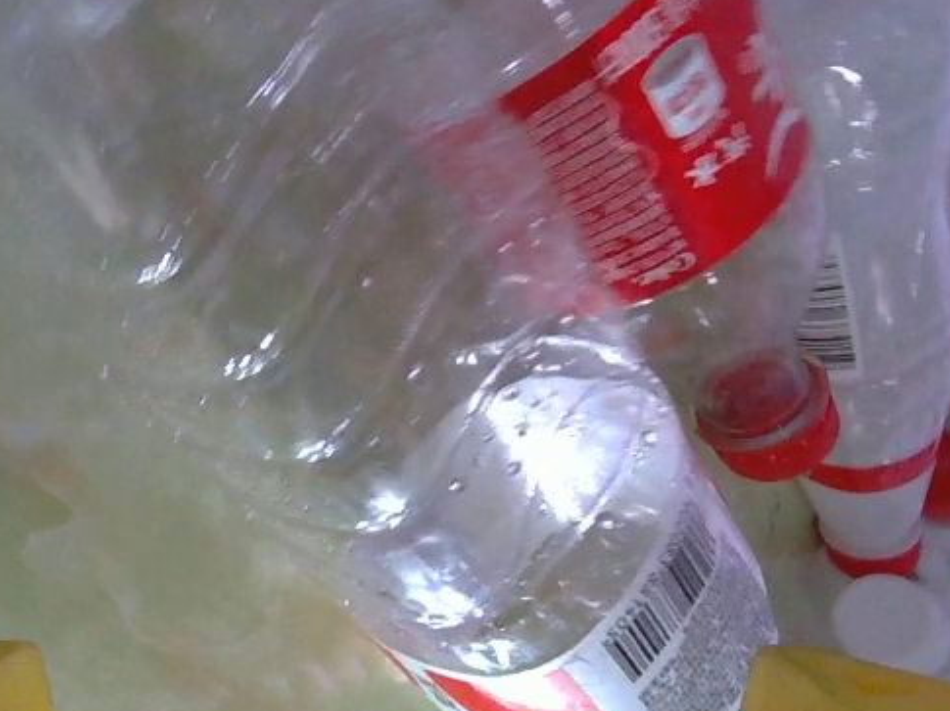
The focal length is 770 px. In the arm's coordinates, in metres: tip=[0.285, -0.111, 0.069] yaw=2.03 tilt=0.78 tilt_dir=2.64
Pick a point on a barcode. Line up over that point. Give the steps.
Barcode: pixel (663, 594)
Going straight down, the gripper lands at: (201, 534)
Error right in the picture ≈ 0.047 m
Error up in the picture ≈ -0.003 m
Picture right, in the arm's axes = (cos(yaw), sin(yaw)) = (cos(2.03), sin(2.03)) = (-0.443, 0.896)
Picture up, in the arm's axes = (-sin(yaw), cos(yaw)) = (-0.896, -0.443)
Move = error right × picture right + error up × picture up = 0.047 × (-0.443, 0.896) + (-0.003) × (-0.896, -0.443) = (-0.018, 0.043) m
Goal = tip + move = (0.285, -0.111) + (-0.018, 0.043) = (0.267, -0.068) m
Length of the move = √((-0.018)² + 0.043²) = 0.047 m
Lined up before the move (within 0.02 m)? 0.047 ≥ 0.02, so no
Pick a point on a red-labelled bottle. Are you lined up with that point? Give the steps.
Red-labelled bottle: pixel (641, 104)
Going straight down, the gripper lands at: (201, 534)
Error right in the picture ≈ 0.043 m
Error up in the picture ≈ 0.070 m
Picture right, in the arm's axes = (cos(yaw), sin(yaw)) = (cos(2.03), sin(2.03)) = (-0.443, 0.896)
Picture up, in the arm's axes = (-sin(yaw), cos(yaw)) = (-0.896, -0.443)
Move = error right × picture right + error up × picture up = 0.043 × (-0.443, 0.896) + 0.070 × (-0.896, -0.443) = (-0.082, 0.008) m
Goal = tip + move = (0.285, -0.111) + (-0.082, 0.008) = (0.203, -0.103) m
Length of the move = √((-0.082)² + 0.008²) = 0.082 m
Lined up (within 0.02 m)? 0.082 ≥ 0.02, so no
